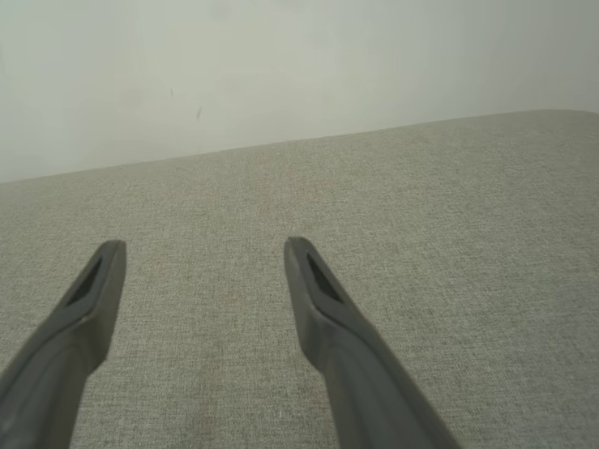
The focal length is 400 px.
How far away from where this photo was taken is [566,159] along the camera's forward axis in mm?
355

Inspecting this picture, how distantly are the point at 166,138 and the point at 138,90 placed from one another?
8.1cm

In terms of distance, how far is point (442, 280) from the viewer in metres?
0.242

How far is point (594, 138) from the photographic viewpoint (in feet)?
1.275

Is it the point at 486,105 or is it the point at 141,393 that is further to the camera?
the point at 486,105

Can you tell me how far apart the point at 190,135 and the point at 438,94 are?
0.347 metres

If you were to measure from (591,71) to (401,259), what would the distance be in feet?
1.642

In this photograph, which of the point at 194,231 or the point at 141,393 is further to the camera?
the point at 194,231

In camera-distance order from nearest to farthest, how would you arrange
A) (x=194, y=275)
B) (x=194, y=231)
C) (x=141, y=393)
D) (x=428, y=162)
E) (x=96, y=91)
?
(x=141, y=393)
(x=194, y=275)
(x=194, y=231)
(x=428, y=162)
(x=96, y=91)

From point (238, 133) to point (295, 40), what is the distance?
0.147 meters

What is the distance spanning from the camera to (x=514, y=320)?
0.221 meters

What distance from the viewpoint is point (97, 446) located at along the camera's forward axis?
0.169 meters

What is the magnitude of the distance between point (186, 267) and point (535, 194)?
24.5cm

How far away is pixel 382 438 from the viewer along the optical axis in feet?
0.218

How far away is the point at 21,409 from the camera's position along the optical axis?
2.21 inches

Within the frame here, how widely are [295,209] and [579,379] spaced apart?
7.08 inches

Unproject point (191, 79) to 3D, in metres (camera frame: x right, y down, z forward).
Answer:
(-0.147, -0.201, 0.528)

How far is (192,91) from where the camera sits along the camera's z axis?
1.764 ft

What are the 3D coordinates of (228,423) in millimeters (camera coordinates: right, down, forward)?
(-32, 90, 179)

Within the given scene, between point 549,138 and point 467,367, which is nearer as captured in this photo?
point 467,367

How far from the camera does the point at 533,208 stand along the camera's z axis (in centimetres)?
29.6

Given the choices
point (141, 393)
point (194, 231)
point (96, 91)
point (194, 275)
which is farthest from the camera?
point (96, 91)

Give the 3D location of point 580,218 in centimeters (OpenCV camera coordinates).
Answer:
(17.5, -0.4, 28.6)
